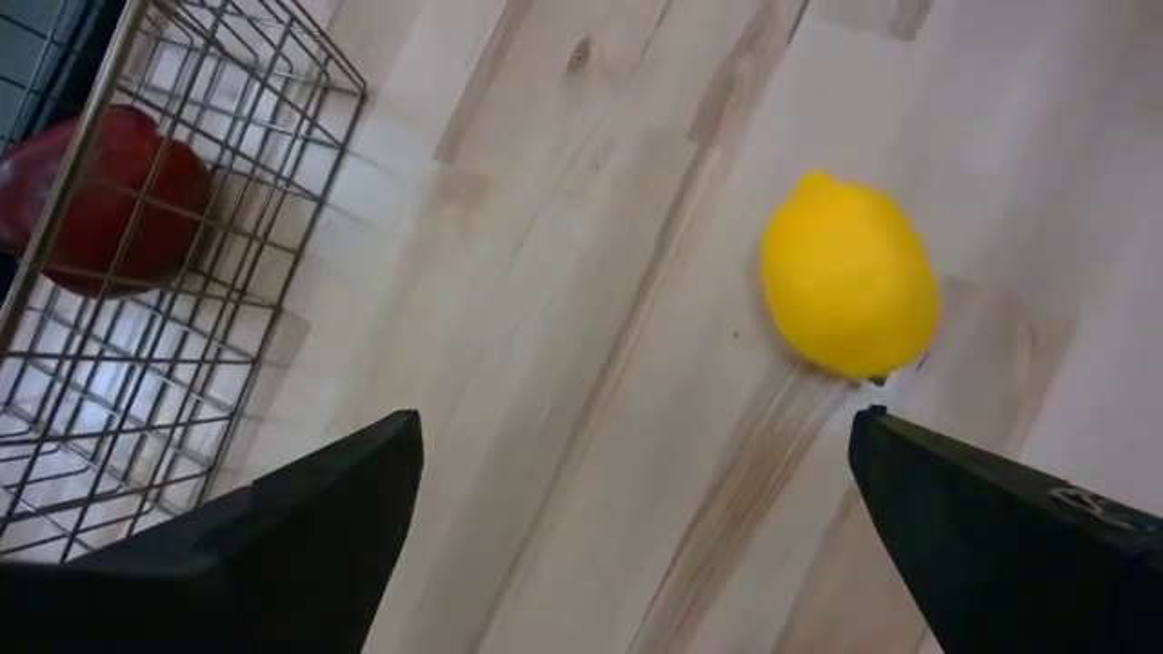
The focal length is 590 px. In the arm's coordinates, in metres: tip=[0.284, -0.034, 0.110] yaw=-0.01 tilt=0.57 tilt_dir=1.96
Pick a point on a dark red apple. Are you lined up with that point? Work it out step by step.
Dark red apple: at (100, 189)
Where the gripper would land: (692, 436)
Gap right in the picture ≈ -0.246 m
Gap up in the picture ≈ 0.105 m
Picture right, in the arm's axes = (cos(yaw), sin(yaw)) = (cos(-0.01), sin(-0.01)) = (1.000, -0.010)
Picture up, in the arm's axes = (-sin(yaw), cos(yaw)) = (0.010, 1.000)
Move = gap right · picture right + gap up · picture up = -0.246 · (1.000, -0.010) + 0.105 · (0.010, 1.000) = (-0.245, 0.107) m
Target = tip + move = (0.284, -0.034) + (-0.245, 0.107) = (0.039, 0.073) m
Length of the move = √((-0.245)² + 0.107²) = 0.267 m
Lined up (within 0.02 m)? 0.267 ≥ 0.02, so no
